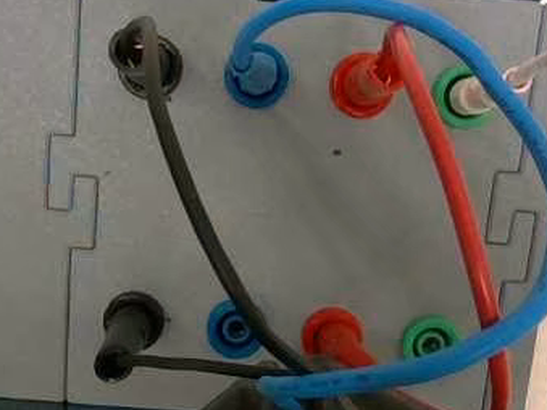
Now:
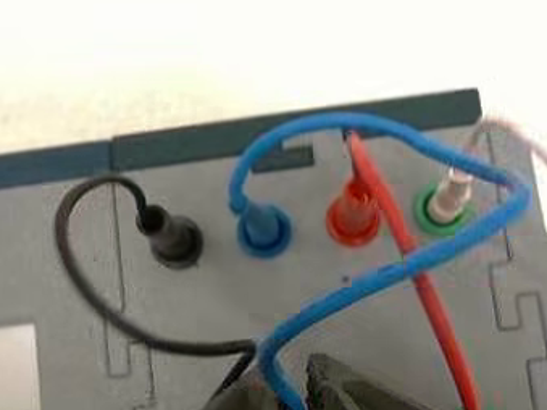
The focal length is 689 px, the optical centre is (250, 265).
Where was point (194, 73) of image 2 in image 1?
out of view
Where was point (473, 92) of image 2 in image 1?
out of view
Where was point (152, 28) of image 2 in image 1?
out of view
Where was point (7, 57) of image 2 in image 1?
out of view
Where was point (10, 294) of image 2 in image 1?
out of view
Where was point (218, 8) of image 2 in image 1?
out of view
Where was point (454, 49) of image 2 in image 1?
out of view
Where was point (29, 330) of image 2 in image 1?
out of view
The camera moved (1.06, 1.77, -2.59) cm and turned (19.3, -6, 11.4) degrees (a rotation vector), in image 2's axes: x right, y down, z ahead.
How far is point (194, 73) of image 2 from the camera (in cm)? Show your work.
Match in image 1: out of view, so can't triangulate
Depth by eye ≈ 26.7 cm
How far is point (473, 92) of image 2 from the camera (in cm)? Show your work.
Match in image 1: out of view, so can't triangulate
Depth by eye ≈ 18.3 cm
